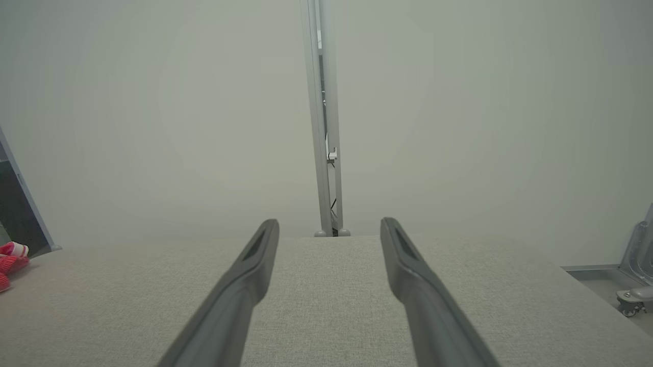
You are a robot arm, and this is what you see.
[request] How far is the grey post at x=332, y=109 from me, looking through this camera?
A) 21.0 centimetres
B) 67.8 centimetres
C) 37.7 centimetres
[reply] B)
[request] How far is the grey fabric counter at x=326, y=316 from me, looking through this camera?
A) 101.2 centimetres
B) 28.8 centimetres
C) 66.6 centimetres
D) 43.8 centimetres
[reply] B)
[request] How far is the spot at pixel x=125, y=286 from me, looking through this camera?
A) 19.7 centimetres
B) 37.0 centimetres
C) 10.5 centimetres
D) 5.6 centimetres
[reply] B)
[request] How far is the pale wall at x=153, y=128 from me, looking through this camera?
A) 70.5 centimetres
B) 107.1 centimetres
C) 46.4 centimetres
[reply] A)
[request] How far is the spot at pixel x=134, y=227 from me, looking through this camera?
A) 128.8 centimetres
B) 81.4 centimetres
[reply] B)
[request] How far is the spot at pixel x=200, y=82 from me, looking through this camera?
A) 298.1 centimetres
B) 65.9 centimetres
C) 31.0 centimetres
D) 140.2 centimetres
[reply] B)
